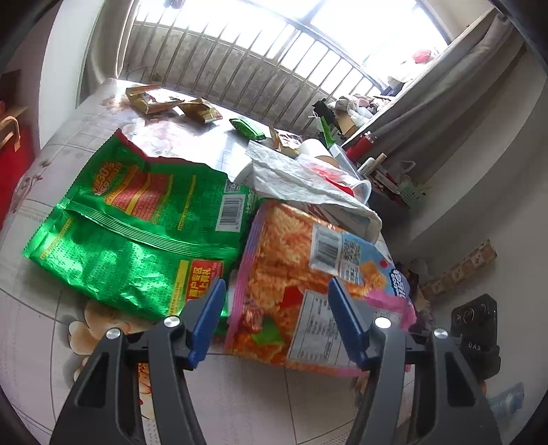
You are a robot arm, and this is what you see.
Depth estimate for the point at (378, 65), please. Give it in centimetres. 150.3 centimetres
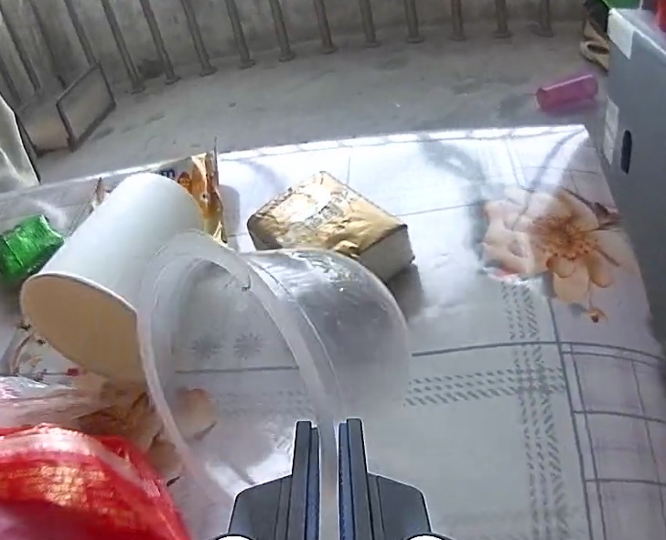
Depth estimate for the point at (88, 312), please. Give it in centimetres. 21.0 centimetres
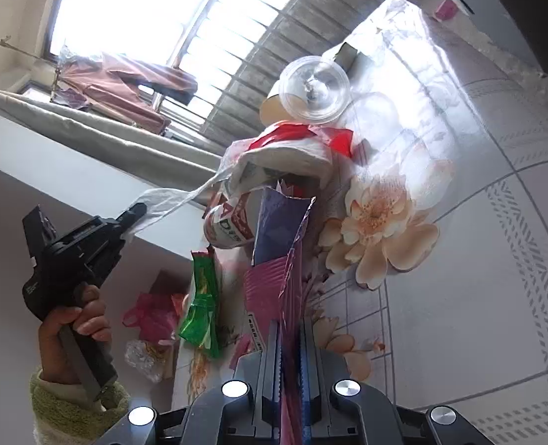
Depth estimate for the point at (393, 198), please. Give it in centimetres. 21.0 centimetres
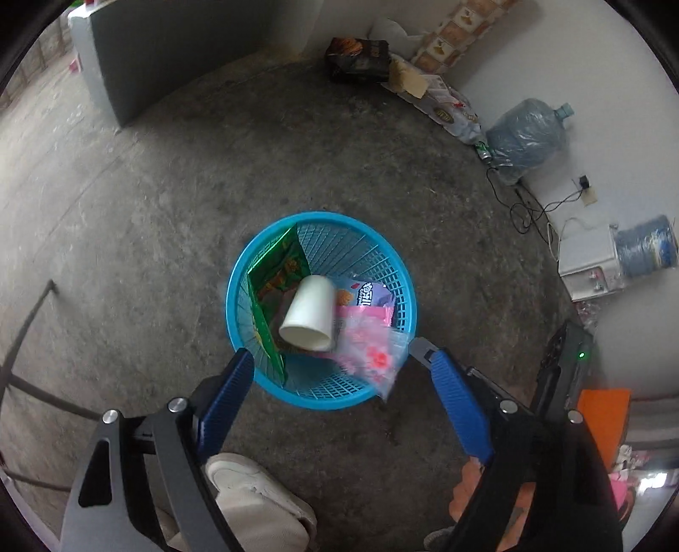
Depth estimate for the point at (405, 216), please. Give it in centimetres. 60.4 centimetres
